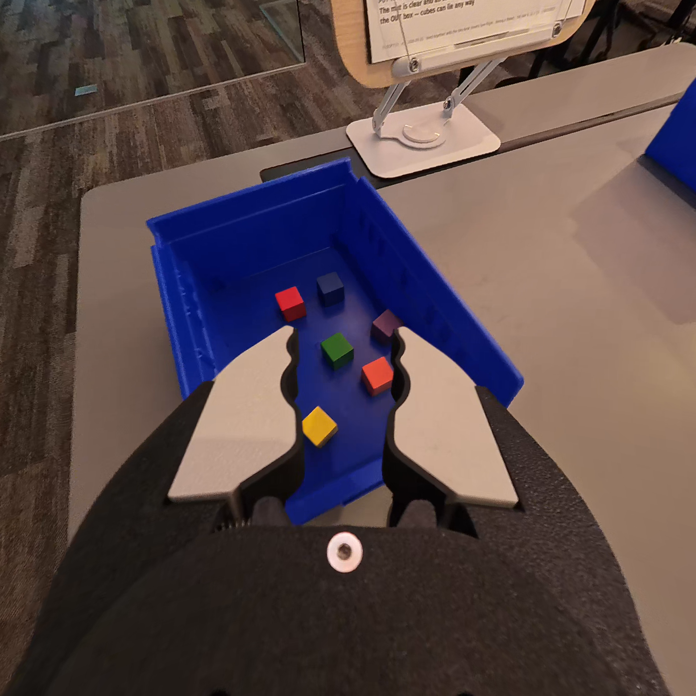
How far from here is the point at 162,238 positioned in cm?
28.8

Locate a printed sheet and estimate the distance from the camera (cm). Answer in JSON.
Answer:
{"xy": [463, 22], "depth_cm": 32.0}

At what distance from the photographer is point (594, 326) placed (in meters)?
0.327

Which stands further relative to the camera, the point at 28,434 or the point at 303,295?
the point at 28,434

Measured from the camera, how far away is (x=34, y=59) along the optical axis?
7.998 ft

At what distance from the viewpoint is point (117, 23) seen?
106.55 inches

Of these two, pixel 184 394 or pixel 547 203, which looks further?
pixel 547 203

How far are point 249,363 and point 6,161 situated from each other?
114.29 inches

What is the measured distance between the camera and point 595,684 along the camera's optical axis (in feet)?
0.123

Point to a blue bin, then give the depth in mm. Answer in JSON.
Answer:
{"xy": [433, 271], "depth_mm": 241}

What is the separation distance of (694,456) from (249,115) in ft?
8.163

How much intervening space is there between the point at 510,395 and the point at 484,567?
0.597 feet

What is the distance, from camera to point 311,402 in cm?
29.6

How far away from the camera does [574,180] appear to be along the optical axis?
436mm

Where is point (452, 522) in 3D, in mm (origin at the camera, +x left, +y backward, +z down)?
(-23, -64, 39)

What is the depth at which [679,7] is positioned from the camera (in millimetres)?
1954

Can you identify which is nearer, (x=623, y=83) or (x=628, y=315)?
(x=628, y=315)

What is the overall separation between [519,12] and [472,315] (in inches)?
15.29

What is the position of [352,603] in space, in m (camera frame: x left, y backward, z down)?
(-0.001, -0.044, 0.038)
